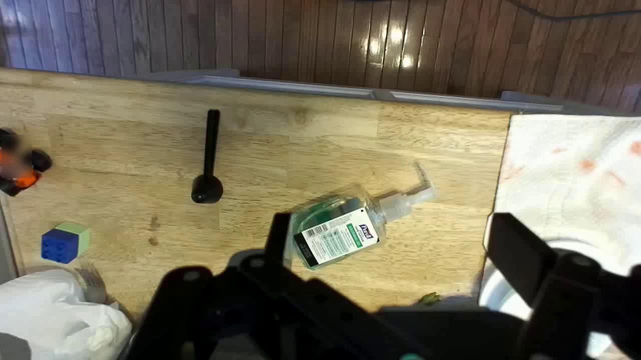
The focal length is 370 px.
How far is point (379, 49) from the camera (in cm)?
124.9
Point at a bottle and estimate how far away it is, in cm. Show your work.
Pixel: (337, 226)
Endpoints: (349, 187), (374, 244)
Apparent span = √((374 − 349)² + (244 − 187)²) = 62 px
Real span ≈ 7.2 cm
Depth = focal length × real span / apparent span = 370 × 7.2 / 62 = 43.0 cm
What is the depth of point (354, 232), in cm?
41.5
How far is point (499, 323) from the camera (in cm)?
9.1
